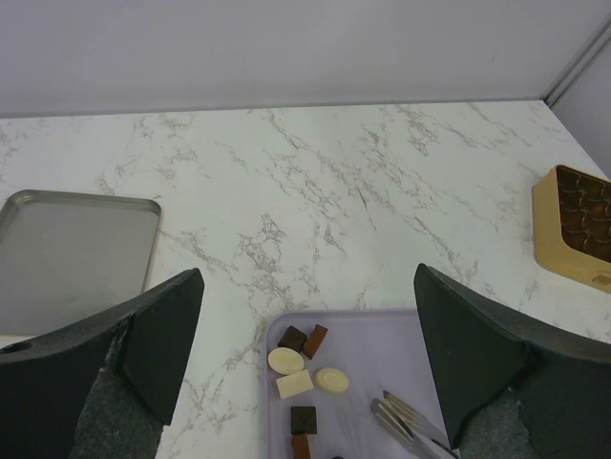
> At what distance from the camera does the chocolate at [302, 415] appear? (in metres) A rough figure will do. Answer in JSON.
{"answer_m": 0.38}
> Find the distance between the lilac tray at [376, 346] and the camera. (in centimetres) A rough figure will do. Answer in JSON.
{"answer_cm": 45}
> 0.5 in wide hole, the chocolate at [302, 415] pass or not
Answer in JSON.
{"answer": false}
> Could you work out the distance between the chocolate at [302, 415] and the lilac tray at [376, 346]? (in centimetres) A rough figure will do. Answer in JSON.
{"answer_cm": 12}
